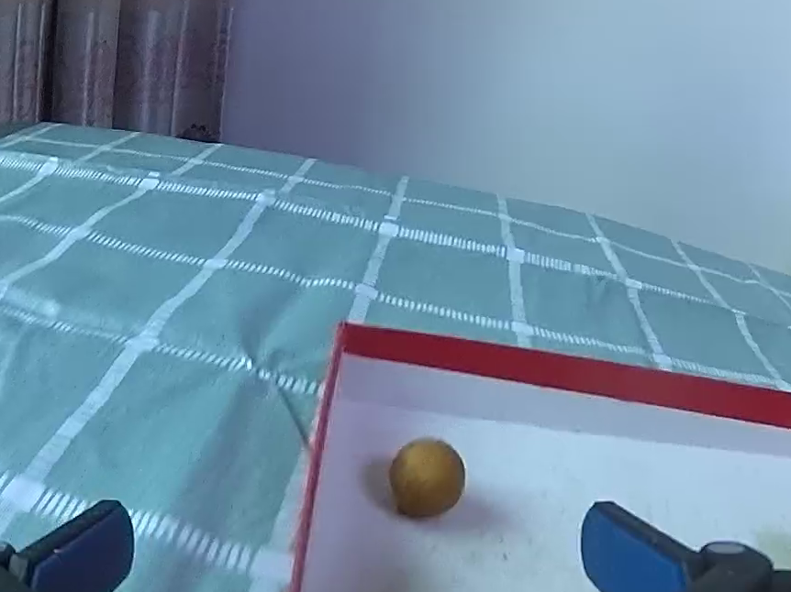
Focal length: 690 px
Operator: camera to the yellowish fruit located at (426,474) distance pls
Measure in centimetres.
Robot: 22.7 centimetres
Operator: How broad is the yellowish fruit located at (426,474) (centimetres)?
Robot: 2.6 centimetres
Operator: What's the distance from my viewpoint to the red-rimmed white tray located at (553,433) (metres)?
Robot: 0.290 metres
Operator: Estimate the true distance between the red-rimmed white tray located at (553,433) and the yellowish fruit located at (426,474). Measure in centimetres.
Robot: 8.9 centimetres
